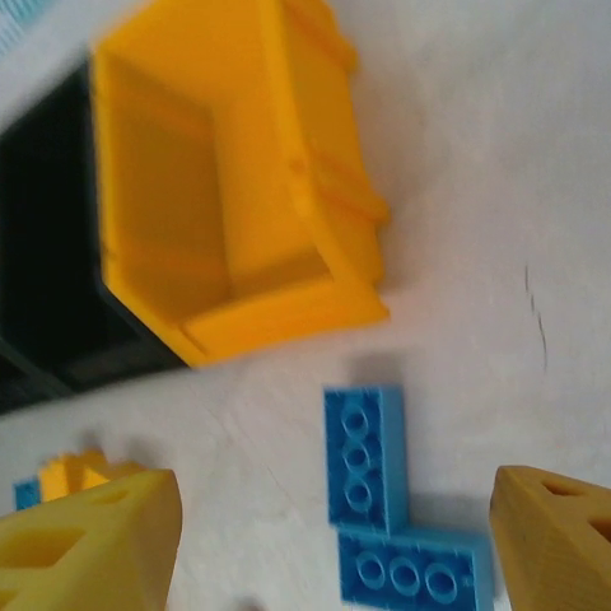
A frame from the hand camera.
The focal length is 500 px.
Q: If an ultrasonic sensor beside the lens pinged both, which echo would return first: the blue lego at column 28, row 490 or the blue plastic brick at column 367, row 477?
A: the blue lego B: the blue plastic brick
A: B
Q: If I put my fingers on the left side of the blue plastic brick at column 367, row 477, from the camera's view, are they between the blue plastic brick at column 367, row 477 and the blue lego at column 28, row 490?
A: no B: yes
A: B
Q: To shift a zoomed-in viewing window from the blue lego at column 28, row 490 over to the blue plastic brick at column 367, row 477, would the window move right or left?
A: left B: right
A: B
